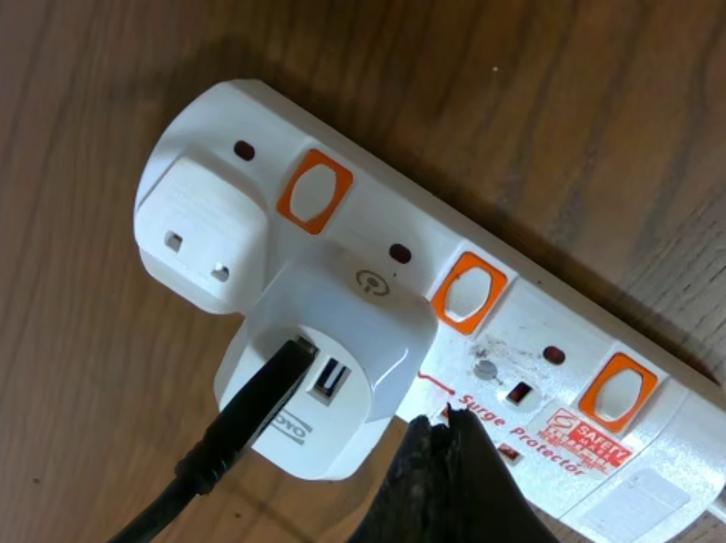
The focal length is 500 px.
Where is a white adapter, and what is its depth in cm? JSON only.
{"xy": [427, 309], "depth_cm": 13.1}
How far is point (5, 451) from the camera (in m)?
0.283
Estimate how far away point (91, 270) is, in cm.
21.2
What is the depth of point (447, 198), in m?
0.161
